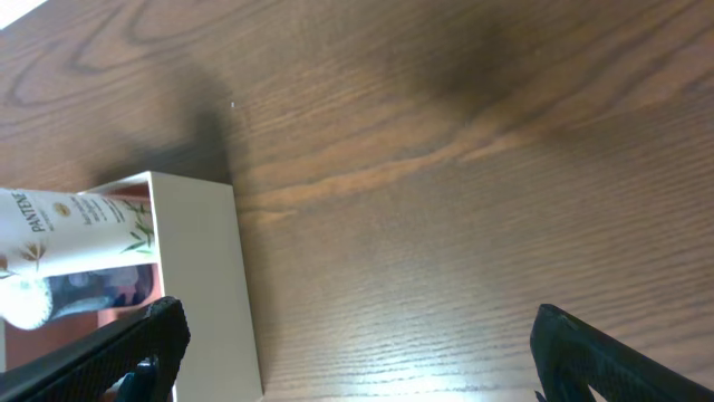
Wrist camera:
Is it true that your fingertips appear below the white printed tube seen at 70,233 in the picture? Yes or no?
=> Yes.
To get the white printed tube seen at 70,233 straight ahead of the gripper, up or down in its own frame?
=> Down.
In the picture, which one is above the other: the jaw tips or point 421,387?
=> The jaw tips.
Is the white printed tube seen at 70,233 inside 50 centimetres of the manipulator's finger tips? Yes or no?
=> Yes.
